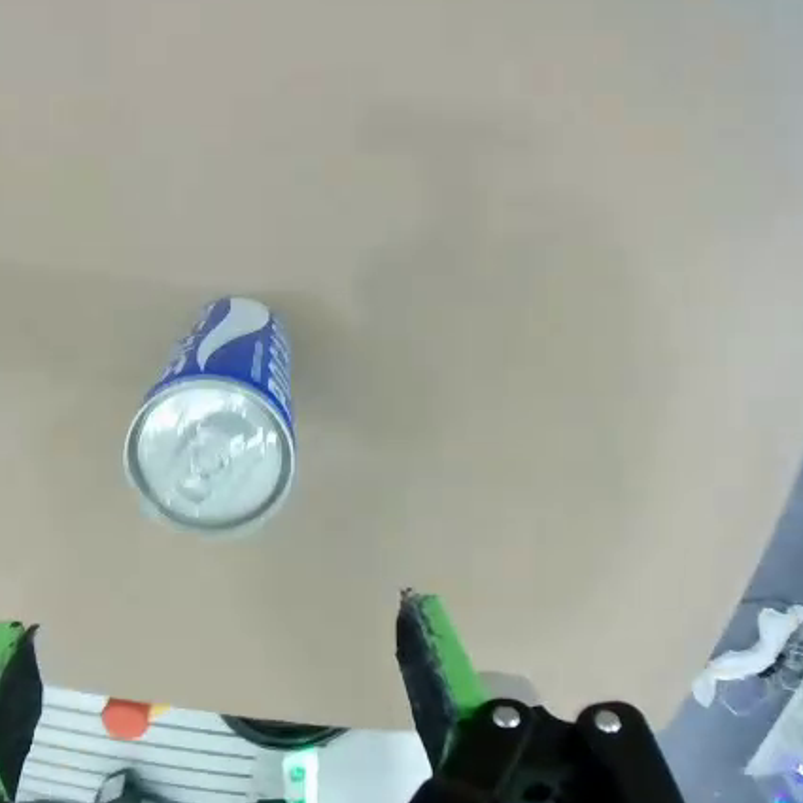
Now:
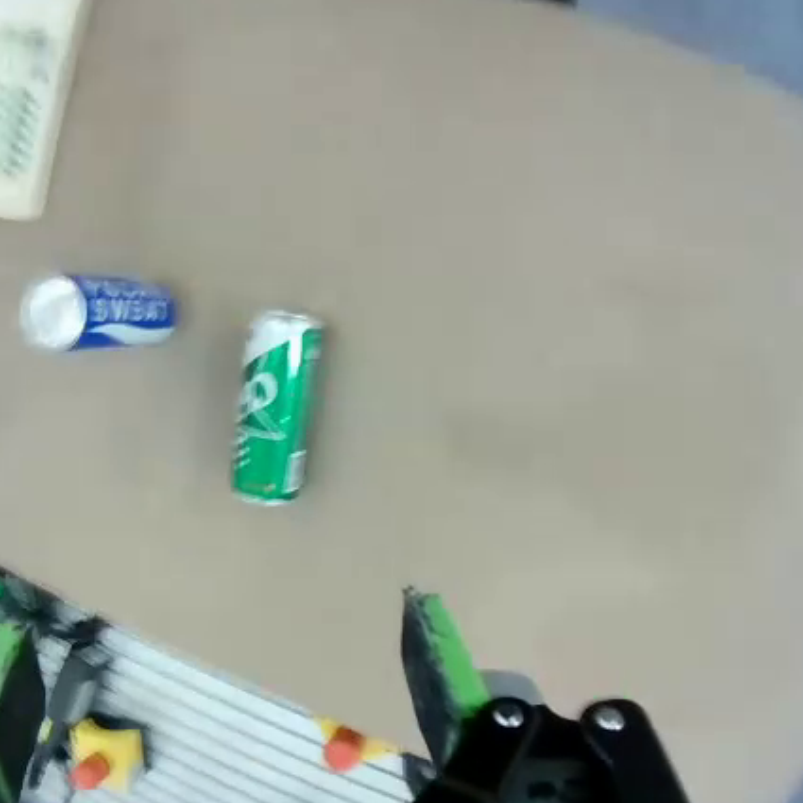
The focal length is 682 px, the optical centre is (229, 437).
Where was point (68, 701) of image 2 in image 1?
out of view
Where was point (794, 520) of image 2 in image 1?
[660, 310]
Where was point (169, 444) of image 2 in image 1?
out of view
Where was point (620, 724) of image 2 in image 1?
on the gripper
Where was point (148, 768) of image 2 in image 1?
out of view
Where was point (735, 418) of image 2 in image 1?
[547, 177]
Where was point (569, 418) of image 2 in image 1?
[288, 217]
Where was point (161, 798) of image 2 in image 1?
out of view
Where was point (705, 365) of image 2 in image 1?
[486, 106]
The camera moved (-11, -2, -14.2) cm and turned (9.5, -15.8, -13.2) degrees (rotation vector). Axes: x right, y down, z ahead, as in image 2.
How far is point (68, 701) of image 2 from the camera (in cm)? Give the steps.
In image 1: out of view, so can't triangulate
Depth ≈ 78.8 cm
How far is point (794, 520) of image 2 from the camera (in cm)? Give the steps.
In image 1: (660, 310)
Lens distortion: too large to triangulate
Depth ≈ 37.2 cm
